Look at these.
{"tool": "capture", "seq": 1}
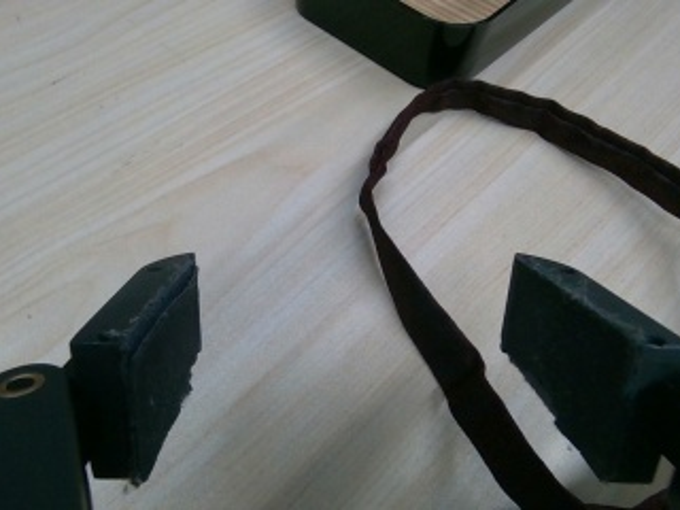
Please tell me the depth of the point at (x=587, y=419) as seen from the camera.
0.078 m
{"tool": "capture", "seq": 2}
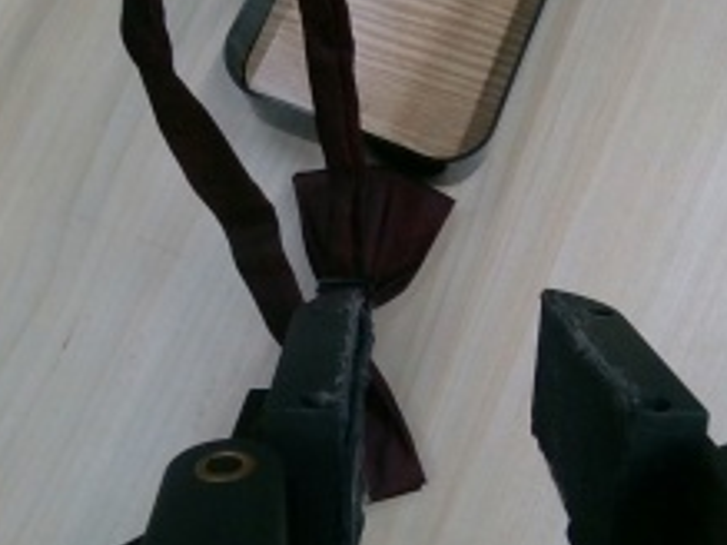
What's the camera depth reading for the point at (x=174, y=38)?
0.290 m
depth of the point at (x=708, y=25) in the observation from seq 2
0.274 m
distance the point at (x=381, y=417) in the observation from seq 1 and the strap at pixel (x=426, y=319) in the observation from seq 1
0.031 m
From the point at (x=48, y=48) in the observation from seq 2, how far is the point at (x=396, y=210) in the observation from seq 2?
0.156 m
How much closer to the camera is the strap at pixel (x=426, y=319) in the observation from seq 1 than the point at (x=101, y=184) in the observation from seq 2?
0.143 m
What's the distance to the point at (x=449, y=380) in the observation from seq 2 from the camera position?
0.258 m
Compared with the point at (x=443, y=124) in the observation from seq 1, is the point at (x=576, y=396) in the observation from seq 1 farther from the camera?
no
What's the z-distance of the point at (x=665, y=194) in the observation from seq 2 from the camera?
0.264 m
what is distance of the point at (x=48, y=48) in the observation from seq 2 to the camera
0.294 m
